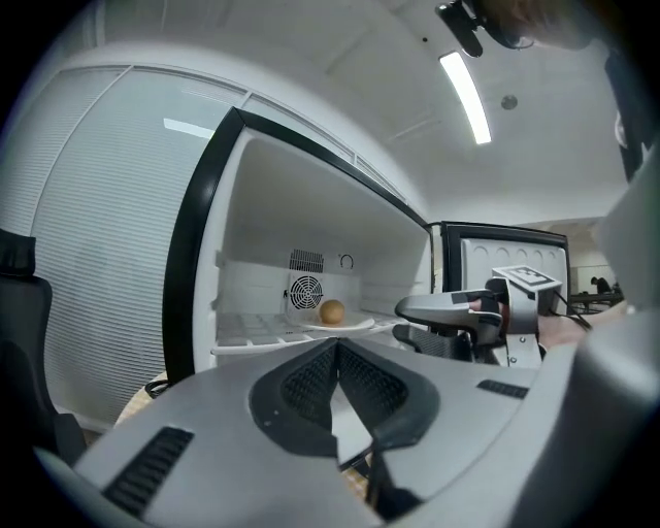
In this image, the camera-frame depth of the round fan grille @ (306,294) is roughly 347 mm.
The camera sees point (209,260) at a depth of 96 mm.
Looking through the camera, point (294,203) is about 211 mm away.
